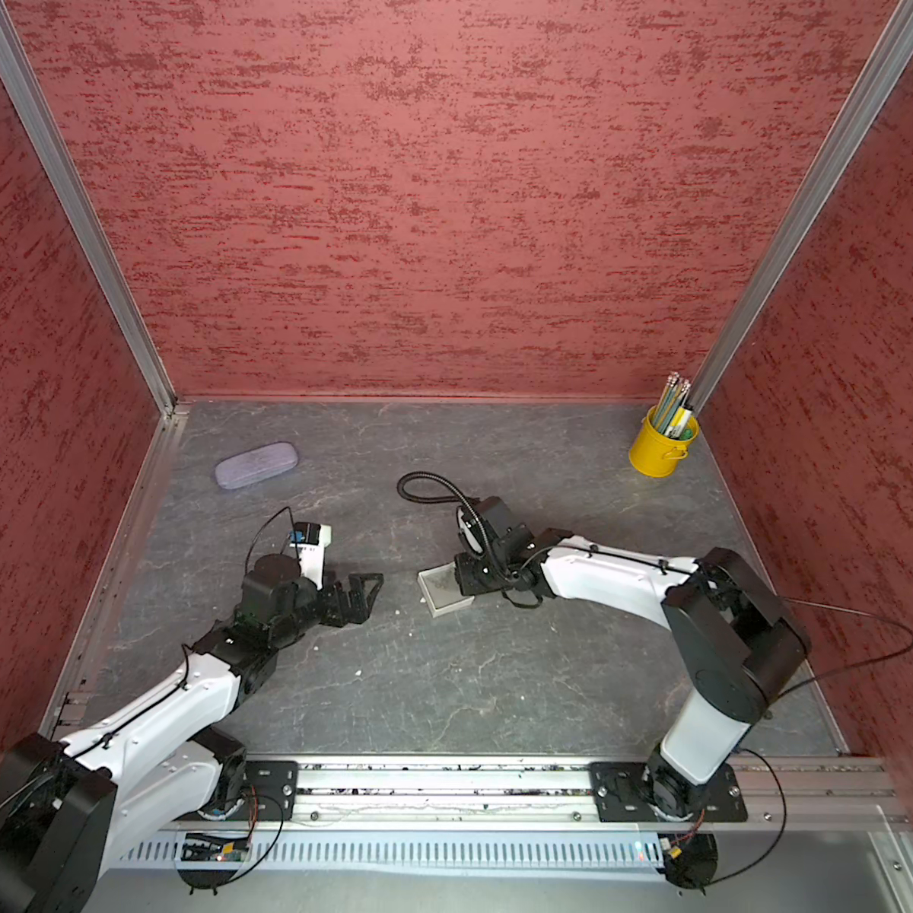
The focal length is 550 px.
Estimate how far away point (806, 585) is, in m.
0.930
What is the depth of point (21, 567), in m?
0.803
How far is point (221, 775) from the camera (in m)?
0.643
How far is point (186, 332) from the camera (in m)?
1.130
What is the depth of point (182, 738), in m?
0.541
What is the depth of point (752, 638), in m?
0.494
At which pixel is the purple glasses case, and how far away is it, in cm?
(252, 465), 107.8 cm
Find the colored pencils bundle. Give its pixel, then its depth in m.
(672, 418), 1.050 m
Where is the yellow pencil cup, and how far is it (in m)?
(650, 453), 1.055 m
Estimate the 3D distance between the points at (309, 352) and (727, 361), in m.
0.876
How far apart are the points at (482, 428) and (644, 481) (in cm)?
34.1
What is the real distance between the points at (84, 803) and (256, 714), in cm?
43.4
